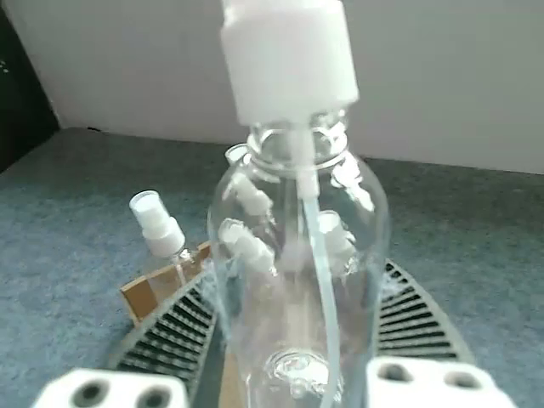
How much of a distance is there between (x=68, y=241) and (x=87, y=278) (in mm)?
67

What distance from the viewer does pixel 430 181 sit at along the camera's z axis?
444mm

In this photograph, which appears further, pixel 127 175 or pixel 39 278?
pixel 127 175

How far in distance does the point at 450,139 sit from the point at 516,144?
0.230 ft

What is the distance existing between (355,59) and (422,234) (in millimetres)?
204

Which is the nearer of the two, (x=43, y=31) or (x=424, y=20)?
(x=424, y=20)

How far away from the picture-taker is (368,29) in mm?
404

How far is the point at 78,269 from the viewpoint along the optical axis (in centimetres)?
39.4

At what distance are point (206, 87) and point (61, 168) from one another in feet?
0.771

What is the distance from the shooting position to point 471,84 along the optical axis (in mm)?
414

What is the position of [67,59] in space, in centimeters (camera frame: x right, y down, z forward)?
(-28.2, -19.9, 53.3)

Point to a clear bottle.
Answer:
(297, 213)

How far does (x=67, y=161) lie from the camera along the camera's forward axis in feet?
1.798

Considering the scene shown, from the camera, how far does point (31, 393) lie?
0.299m

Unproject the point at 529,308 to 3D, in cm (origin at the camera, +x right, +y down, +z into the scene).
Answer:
(21.3, 8.7, 31.6)

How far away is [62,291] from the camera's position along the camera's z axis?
0.375 metres

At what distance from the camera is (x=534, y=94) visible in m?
0.403

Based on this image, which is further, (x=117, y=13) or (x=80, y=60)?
(x=80, y=60)
